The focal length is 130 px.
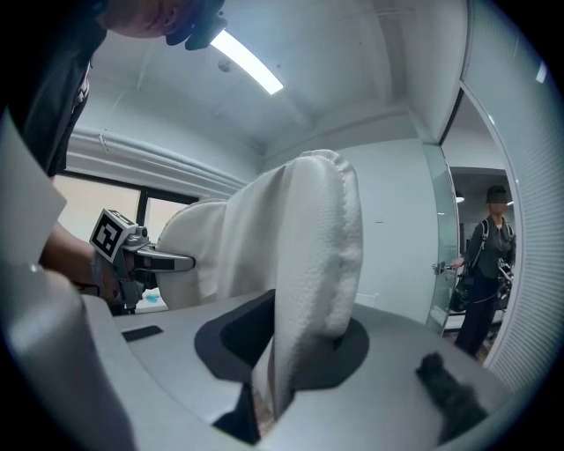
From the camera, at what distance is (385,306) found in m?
1.239

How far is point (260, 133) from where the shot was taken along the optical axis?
8.683 ft

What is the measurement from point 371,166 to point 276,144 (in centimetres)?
216.6

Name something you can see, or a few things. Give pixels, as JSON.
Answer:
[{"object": "cushion", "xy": [309, 263]}, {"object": "person", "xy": [490, 263]}]

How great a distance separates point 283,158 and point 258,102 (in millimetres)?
1187

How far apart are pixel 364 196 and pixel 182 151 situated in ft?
9.287

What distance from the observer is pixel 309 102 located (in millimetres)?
1904

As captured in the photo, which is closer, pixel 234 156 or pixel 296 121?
pixel 296 121

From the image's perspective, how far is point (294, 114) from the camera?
6.422 ft

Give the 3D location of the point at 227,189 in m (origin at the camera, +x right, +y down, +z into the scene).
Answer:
(-1.084, -0.681, 2.441)

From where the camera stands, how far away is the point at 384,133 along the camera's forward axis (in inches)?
59.36

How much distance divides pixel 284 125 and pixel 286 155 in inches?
26.64

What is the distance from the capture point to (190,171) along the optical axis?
167.6 centimetres

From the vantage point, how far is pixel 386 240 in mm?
1358

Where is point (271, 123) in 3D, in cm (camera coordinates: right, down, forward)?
(-23.8, -211.7, 238.7)

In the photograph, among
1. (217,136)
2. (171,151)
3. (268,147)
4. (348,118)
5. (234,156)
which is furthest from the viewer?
(268,147)

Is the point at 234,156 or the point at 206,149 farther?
the point at 234,156

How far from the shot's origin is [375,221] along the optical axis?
57.67 inches
